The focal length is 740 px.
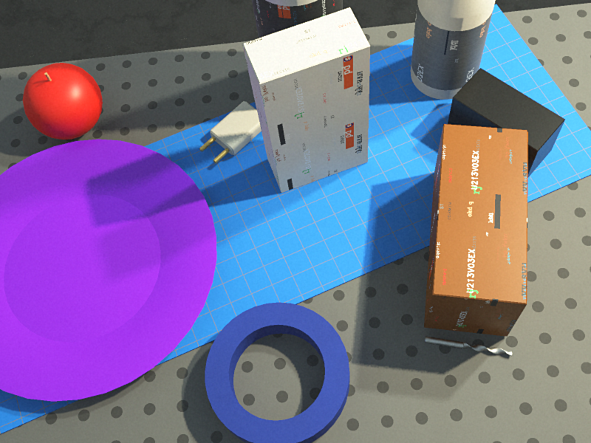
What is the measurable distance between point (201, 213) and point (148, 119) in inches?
5.14

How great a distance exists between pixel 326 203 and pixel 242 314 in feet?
0.437

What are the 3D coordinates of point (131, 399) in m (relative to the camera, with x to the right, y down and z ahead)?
(-0.135, 0.146, 0.607)

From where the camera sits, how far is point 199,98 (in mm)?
732

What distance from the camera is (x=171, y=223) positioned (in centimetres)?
66.2

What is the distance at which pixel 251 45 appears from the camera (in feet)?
1.776

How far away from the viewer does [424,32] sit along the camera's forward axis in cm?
64.0

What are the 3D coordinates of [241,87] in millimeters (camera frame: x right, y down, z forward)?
(-54, -133, 733)

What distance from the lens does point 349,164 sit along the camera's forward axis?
26.53 inches

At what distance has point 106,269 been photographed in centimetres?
65.2

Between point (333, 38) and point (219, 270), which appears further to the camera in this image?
point (219, 270)

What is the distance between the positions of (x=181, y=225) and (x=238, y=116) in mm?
121

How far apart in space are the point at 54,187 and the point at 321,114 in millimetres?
270

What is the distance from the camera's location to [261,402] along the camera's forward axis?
598 mm

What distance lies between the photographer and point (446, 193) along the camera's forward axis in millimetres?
574

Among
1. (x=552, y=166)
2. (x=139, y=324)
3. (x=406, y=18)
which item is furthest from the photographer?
(x=406, y=18)

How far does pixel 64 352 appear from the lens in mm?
619

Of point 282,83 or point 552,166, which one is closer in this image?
point 282,83

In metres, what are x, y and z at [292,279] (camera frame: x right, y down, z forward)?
(-0.003, 0.050, 0.639)

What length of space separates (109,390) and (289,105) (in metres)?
0.268

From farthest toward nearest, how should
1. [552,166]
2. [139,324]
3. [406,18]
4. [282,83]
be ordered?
[406,18], [552,166], [139,324], [282,83]

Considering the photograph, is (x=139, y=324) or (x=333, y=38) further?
(x=139, y=324)

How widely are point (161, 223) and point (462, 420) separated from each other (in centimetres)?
30.6
